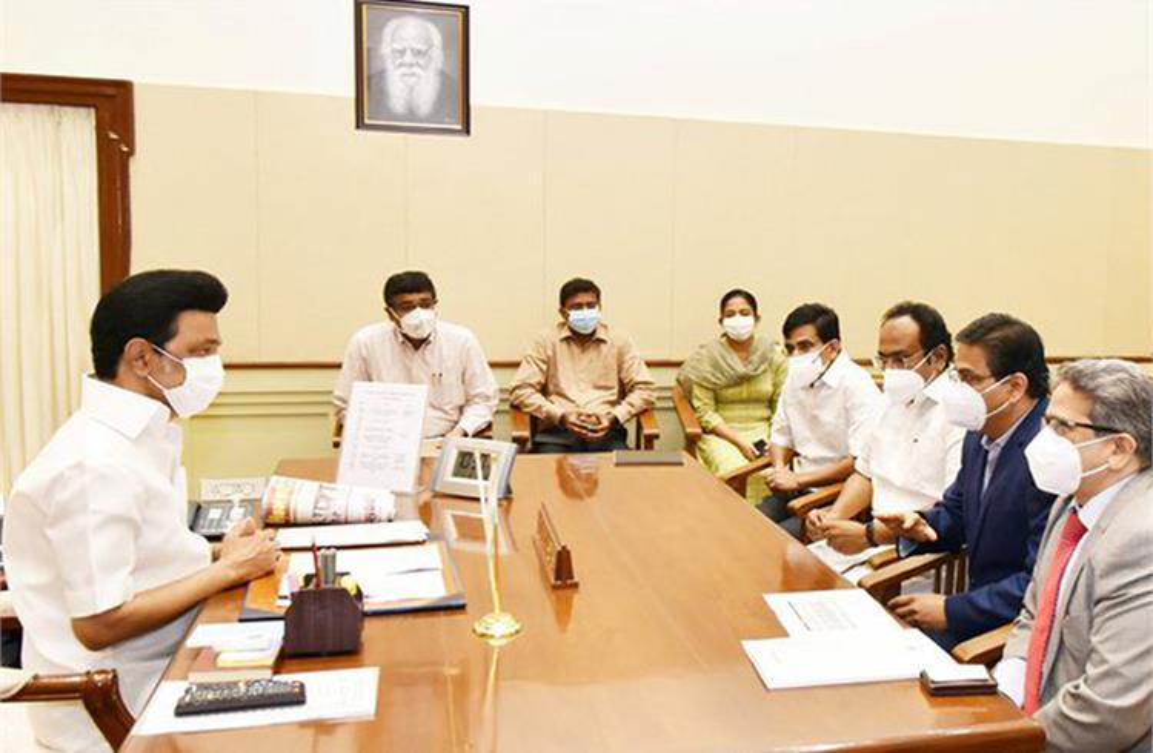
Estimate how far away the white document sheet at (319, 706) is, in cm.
121.3
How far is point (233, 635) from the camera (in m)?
1.438
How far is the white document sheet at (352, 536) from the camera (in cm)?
198.9
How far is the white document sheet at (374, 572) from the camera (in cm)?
174.8
